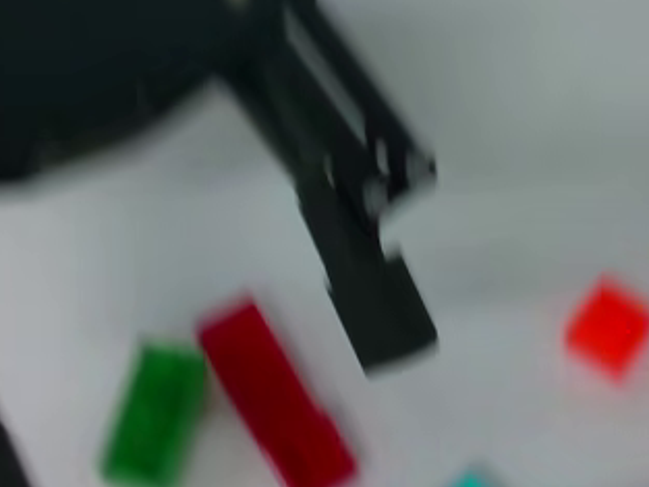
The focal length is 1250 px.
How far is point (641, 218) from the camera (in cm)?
31.9
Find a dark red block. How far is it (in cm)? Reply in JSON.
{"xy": [274, 400], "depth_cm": 28.8}
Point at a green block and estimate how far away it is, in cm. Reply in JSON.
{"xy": [154, 413], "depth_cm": 28.4}
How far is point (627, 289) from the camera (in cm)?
30.9
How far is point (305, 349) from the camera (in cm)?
30.3
